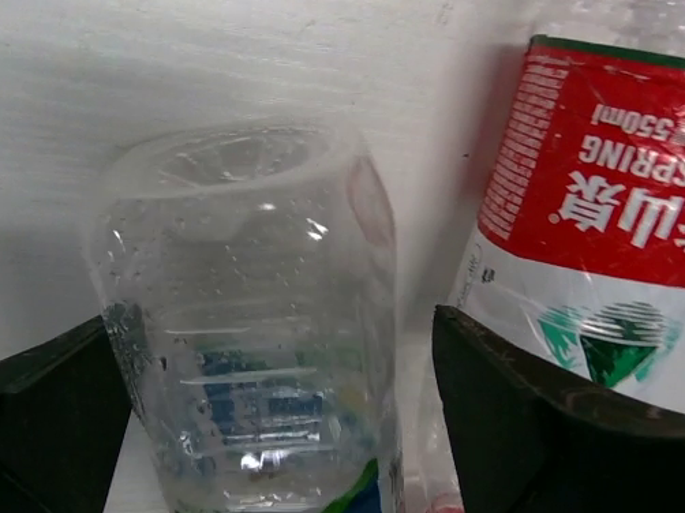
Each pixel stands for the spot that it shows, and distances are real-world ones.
<question>What's the straight distance from the spot at pixel column 216, row 424 over to the spot at pixel column 94, row 163? A rough figure will do.</question>
<answer>3 in.</answer>
<question>What's the straight distance from the spot at pixel column 56, row 18 over to the spot at pixel column 643, row 306? A rough figure will do.</question>
<answer>6 in.</answer>
<question>What's the straight distance from the spot at pixel column 545, row 284 over to the spot at pixel column 261, row 414? A rough figure will do.</question>
<answer>3 in.</answer>
<question>Is it the spot at pixel column 94, row 163 or the spot at pixel column 261, row 414 that's farther from the camera?</question>
<answer>The spot at pixel column 94, row 163.</answer>
<question>Give me the range from the camera to the spot at pixel column 56, row 18. A rough figure will do.</question>
<answer>5 in.</answer>
